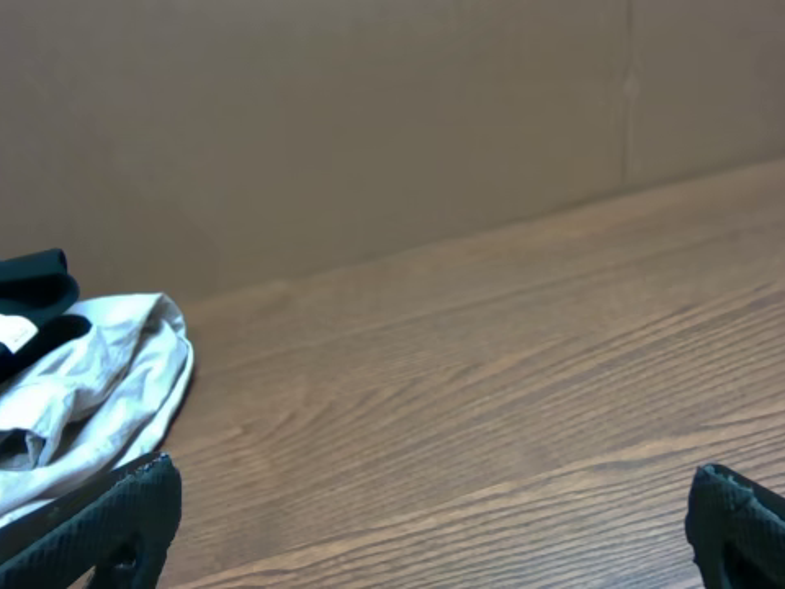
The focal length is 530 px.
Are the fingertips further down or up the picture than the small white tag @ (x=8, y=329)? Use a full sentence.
In the picture, the fingertips appear further down.
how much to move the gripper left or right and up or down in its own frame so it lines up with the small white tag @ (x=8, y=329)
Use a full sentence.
The gripper should go 0.267 m to the left and 0.091 m down.
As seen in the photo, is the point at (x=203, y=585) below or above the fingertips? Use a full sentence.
In the photo, the point at (x=203, y=585) is below the fingertips.
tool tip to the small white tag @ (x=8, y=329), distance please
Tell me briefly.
Close to 0.354 m.
